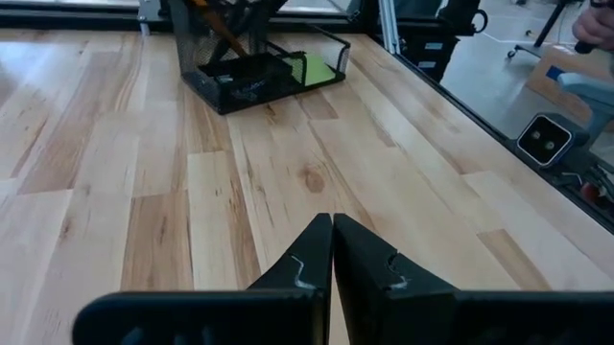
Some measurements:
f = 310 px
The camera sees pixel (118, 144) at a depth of 0.297 meters.
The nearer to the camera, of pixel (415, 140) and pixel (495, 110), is pixel (415, 140).
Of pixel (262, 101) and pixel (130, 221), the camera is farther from pixel (262, 101).
